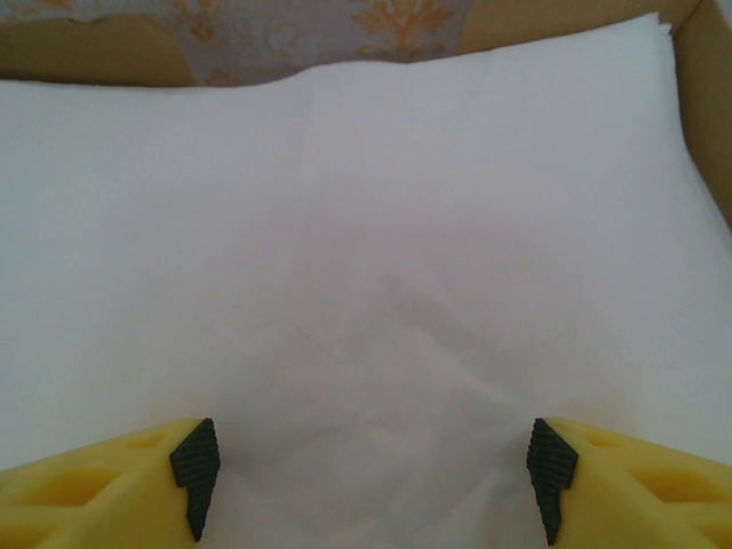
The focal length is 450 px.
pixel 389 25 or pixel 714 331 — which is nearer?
pixel 714 331

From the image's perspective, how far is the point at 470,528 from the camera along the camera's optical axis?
3.46 inches

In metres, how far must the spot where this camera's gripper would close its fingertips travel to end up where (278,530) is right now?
0.025

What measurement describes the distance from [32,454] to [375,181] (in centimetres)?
9.6

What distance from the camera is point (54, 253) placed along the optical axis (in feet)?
0.343

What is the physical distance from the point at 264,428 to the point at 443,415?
0.125 feet

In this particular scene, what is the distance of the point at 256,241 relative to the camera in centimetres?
11.0

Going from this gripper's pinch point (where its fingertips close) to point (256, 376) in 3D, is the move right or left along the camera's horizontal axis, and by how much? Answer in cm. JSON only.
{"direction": "left", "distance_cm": 2.6}

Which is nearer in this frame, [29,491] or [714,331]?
[29,491]

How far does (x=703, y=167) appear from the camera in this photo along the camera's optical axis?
11.5cm

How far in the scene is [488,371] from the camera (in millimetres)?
99

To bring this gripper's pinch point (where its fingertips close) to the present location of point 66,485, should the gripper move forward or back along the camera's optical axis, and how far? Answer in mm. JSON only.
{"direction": "back", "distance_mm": 24}

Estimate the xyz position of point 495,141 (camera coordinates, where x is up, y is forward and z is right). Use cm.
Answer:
(3.4, 11.8, 3.3)

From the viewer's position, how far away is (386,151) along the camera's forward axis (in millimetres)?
119

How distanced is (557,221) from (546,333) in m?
0.029

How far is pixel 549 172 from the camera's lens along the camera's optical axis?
0.376ft

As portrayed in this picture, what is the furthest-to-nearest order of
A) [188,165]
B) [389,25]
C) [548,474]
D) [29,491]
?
[389,25], [188,165], [548,474], [29,491]

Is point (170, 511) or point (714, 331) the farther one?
point (714, 331)

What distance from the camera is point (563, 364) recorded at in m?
0.098

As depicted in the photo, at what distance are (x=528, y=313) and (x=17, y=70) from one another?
0.492ft

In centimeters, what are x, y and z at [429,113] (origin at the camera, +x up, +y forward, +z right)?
(4.3, 12.2, 1.6)

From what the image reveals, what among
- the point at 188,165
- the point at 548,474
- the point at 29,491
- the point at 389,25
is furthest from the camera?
the point at 389,25

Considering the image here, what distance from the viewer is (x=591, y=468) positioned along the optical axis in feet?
0.226

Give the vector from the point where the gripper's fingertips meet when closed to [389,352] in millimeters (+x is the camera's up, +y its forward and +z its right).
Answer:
(17, 8, 4)

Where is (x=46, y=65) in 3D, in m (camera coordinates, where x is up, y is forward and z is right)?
(0.057, 0.123, -0.090)

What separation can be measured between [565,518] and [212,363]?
0.251 ft

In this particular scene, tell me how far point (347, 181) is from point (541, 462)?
0.257 feet
